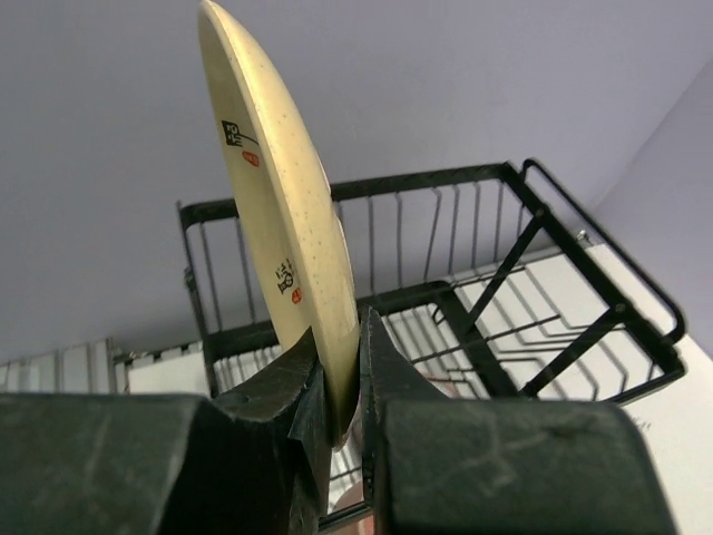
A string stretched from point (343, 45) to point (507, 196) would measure 32.3 centimetres.
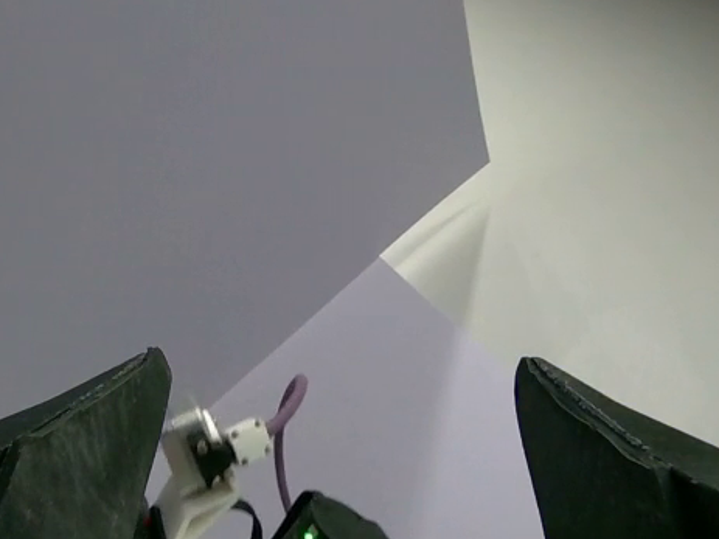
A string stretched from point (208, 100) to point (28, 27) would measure 22.8 centimetres.
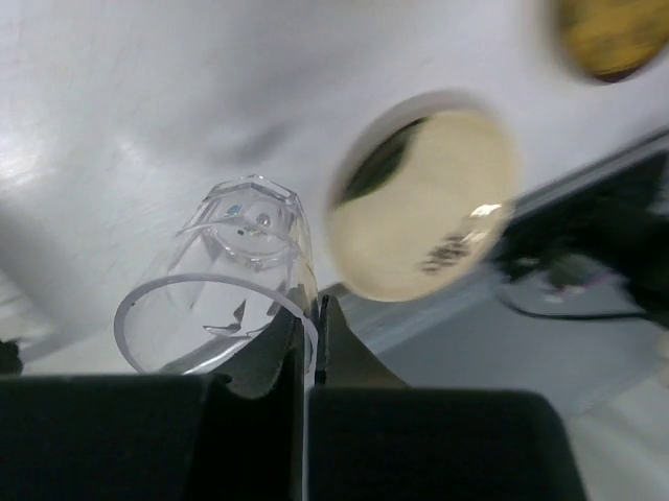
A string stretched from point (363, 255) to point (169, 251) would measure 13.5 centimetres.
